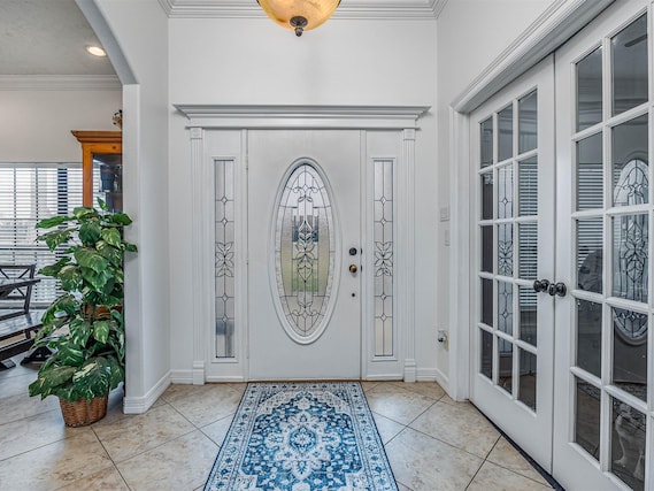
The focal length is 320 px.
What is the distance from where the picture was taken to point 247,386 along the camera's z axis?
2.53 meters

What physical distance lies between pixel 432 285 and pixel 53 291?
13.6 ft

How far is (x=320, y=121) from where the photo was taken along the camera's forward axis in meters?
2.56

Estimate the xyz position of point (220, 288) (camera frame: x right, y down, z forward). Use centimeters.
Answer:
(-87, 34, 261)

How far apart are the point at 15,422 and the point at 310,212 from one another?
2.38 meters

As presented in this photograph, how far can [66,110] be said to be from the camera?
3.54 m

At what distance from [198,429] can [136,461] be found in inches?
14.2

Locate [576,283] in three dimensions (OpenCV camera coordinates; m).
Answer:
(1.11, 0.17, 1.47)

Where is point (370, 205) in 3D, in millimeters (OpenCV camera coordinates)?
(352, -326, 2629)

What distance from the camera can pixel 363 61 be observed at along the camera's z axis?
8.46ft

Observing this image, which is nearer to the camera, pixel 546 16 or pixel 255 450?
pixel 546 16

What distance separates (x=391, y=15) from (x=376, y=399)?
294 centimetres

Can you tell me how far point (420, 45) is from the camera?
2604 mm

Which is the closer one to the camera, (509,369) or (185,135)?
(509,369)

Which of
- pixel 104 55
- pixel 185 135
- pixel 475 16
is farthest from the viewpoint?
pixel 104 55

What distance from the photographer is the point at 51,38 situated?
287cm

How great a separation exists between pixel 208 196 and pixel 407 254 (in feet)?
5.44

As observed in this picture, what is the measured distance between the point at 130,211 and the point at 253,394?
5.10ft

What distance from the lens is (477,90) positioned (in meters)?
2.00

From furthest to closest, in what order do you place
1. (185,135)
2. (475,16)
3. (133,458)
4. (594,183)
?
(185,135), (475,16), (133,458), (594,183)

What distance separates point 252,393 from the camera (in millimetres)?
2411

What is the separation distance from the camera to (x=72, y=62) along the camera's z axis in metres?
3.27
